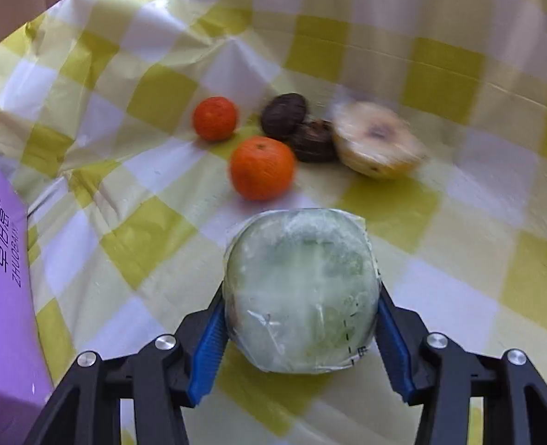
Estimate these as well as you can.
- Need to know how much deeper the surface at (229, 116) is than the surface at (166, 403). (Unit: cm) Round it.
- 16 centimetres
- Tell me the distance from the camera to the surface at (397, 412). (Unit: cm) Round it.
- 9 centimetres
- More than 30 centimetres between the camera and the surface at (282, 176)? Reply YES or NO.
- NO
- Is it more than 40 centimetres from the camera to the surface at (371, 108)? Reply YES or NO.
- NO
